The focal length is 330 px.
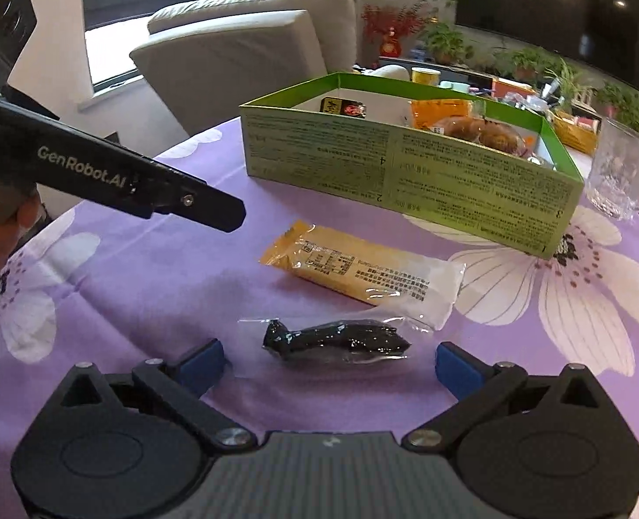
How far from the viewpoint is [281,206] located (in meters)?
0.25

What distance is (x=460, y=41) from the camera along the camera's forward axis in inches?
68.23

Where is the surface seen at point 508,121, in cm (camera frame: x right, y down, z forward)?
(22.5, -16.8, 31.6)

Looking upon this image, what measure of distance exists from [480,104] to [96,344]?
0.41 metres

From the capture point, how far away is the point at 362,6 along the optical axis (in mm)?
1859

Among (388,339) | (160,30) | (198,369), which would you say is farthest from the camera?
(160,30)

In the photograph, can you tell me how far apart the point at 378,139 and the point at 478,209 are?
0.09m

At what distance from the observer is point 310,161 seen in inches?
9.97

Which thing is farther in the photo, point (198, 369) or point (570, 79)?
point (570, 79)

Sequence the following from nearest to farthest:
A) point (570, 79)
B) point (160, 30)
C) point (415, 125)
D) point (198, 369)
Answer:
point (198, 369) < point (415, 125) < point (160, 30) < point (570, 79)

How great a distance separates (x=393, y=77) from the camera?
91.8 centimetres

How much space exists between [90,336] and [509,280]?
0.862 feet

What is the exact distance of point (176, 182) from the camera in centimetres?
11.7

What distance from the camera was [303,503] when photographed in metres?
0.04

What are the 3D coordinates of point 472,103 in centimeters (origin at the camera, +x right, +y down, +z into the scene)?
(17.0, -17.6, 30.6)

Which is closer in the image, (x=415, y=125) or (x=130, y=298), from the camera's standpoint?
(x=130, y=298)

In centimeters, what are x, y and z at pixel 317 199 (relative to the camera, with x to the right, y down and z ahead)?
(-0.2, -4.8, 25.9)

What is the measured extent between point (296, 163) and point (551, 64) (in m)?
2.39

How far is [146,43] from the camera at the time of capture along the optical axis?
61.0 centimetres

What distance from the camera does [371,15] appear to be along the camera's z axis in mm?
1887

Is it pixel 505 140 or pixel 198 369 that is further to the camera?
pixel 505 140

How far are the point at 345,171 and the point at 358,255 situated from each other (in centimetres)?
8.4

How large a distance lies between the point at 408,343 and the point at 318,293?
6.0cm
